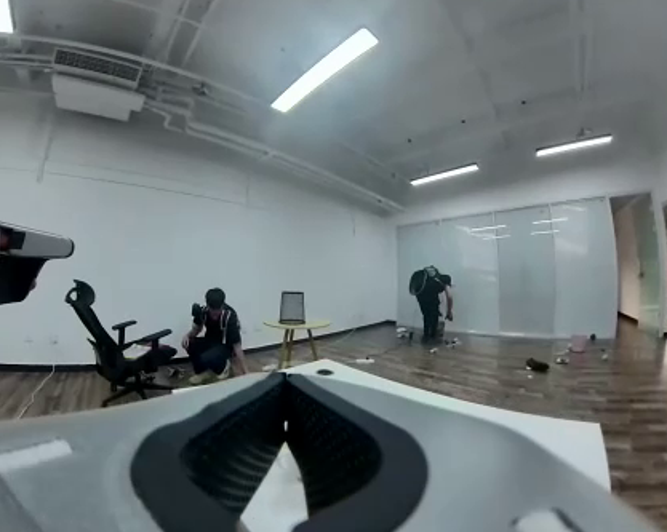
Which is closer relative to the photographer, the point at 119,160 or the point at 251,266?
the point at 119,160

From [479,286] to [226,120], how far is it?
15.980ft

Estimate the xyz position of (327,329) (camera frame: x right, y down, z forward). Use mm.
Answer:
(-90, 1059, 3974)

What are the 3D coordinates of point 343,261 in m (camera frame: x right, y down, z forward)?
(0.173, -0.084, 4.302)

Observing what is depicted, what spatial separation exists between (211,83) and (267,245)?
2.072 metres

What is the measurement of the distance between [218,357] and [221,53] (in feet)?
10.250

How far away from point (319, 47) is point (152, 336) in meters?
3.080

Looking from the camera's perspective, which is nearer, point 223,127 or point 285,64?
point 285,64

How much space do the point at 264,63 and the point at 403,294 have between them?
186.33 inches

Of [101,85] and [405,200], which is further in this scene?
[405,200]

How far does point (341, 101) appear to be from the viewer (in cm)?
298.9

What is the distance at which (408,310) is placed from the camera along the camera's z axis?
5.096 metres

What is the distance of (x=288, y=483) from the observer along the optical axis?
0.931 feet

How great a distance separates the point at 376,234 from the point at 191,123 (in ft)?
12.963

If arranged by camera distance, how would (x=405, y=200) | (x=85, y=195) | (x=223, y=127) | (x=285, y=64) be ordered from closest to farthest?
(x=85, y=195)
(x=285, y=64)
(x=223, y=127)
(x=405, y=200)

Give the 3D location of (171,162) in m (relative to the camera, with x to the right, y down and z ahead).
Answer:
(-1.847, -1.236, 2.300)

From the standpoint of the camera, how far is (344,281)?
14.151ft

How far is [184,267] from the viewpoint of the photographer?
2.408 metres

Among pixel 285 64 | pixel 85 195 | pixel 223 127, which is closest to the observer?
pixel 85 195

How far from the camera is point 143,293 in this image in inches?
81.12

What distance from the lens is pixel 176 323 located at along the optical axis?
2.307m

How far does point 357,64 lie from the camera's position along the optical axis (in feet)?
7.726

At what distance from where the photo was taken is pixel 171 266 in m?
2.299
